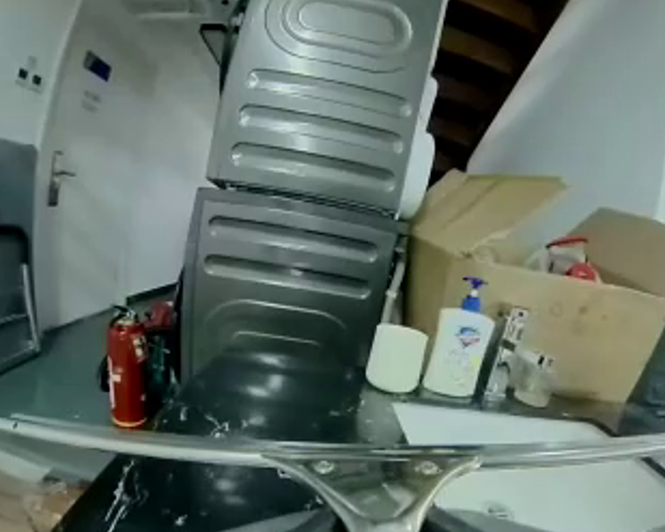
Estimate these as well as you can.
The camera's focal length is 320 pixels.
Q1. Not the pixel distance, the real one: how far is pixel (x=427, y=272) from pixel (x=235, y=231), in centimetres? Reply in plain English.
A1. As the crow flies, pixel (x=427, y=272) to pixel (x=235, y=231) is 47.7 centimetres.

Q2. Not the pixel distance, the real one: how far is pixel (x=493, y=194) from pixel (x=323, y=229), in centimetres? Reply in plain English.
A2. As the crow flies, pixel (x=493, y=194) to pixel (x=323, y=229) is 41.9 centimetres.

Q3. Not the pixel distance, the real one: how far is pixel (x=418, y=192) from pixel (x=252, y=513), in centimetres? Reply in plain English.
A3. As the crow flies, pixel (x=418, y=192) to pixel (x=252, y=513) is 83.7 centimetres.

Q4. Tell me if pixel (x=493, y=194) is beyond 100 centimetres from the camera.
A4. Nope

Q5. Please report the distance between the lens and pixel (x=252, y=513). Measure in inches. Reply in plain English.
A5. The estimated depth of pixel (x=252, y=513) from the camera is 7.7 inches.

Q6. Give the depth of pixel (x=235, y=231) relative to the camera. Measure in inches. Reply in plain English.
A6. From the viewpoint of this photo, pixel (x=235, y=231) is 32.5 inches away.

